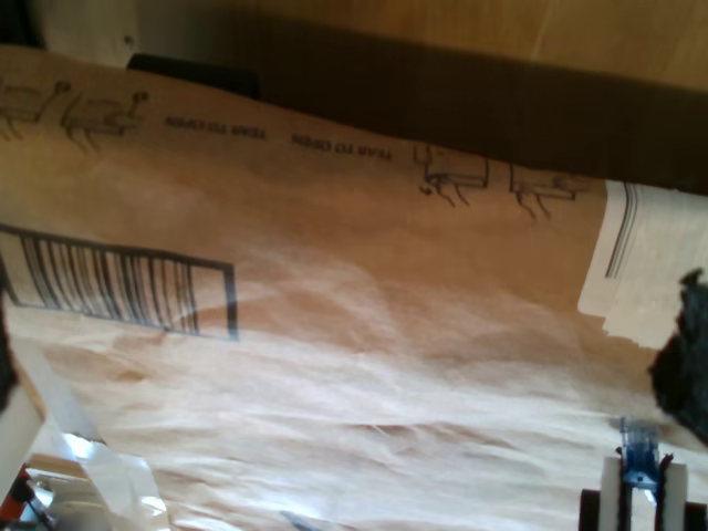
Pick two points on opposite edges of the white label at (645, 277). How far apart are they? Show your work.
Physical size ~ 4.3 cm
Endpoints: (631, 339), (666, 189)
Size in the image = sqrt((666 - 631)**2 + (339 - 189)**2) = 154 px
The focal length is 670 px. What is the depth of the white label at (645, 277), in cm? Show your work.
Distance = focal length * physical size / size in the image = 670 * 4.3 / 154 = 18.7 cm
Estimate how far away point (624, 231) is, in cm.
17.5
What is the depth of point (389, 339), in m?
0.202
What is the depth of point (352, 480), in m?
0.355
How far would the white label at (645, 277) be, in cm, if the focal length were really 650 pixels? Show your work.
Distance = focal length * physical size / size in the image = 650 * 4.3 / 154 = 18.1 cm
